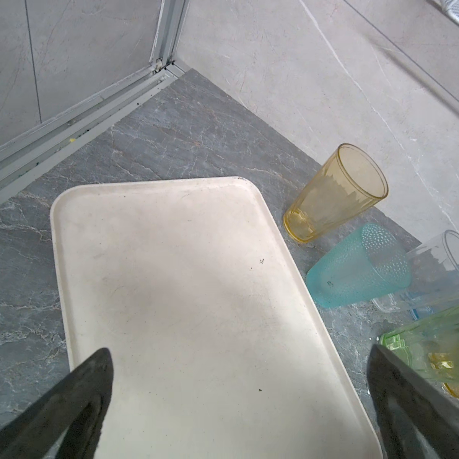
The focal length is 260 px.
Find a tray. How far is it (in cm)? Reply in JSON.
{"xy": [181, 287], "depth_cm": 28.8}
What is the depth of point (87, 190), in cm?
29.0
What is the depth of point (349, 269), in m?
0.30
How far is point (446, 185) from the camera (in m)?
0.53
